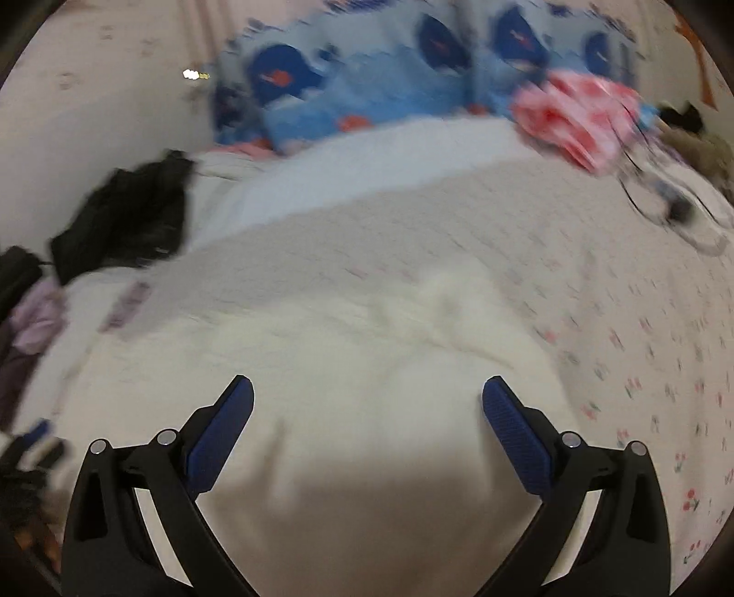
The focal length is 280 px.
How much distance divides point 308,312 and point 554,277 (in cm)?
25.2

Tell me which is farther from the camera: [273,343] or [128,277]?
[128,277]

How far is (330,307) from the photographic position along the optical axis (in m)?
0.282

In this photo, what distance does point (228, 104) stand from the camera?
74.7cm

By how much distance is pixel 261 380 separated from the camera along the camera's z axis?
0.219m

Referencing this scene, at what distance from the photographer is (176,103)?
0.774m

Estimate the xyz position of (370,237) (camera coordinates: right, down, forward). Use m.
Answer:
(0.007, -0.084, 0.378)

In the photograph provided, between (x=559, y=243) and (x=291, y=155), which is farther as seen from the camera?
(x=291, y=155)

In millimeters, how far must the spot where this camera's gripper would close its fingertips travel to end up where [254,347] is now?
166

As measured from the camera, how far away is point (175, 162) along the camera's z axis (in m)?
0.540

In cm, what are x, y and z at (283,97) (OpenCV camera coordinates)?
(-25.6, -63.2, 69.4)

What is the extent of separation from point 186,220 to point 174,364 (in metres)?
0.481

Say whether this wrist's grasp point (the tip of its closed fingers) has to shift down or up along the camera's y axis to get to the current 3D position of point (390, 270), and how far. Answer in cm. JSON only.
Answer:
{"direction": "up", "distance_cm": 6.8}

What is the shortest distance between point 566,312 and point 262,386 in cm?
26.9

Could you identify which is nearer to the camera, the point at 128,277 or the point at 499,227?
the point at 499,227

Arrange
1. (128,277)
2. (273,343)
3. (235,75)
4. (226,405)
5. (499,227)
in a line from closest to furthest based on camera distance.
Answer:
(226,405) < (273,343) < (499,227) < (128,277) < (235,75)

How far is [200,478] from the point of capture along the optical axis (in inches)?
2.45

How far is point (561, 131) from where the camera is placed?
41.8 cm

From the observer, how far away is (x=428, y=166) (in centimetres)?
51.4

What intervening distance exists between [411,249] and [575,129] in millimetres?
504

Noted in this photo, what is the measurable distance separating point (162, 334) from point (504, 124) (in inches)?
32.10

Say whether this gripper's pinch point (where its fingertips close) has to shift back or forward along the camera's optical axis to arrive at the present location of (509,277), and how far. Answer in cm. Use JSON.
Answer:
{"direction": "forward", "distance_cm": 12.7}

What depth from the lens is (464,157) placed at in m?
0.502

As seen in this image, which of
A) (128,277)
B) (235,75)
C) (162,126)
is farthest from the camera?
(162,126)

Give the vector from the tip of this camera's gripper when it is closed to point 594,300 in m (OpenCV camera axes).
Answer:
(0.211, -0.035, 0.068)

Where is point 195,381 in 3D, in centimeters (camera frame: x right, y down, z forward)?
(-16.8, 8.2, 23.5)

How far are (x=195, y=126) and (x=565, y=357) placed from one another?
1.357 metres
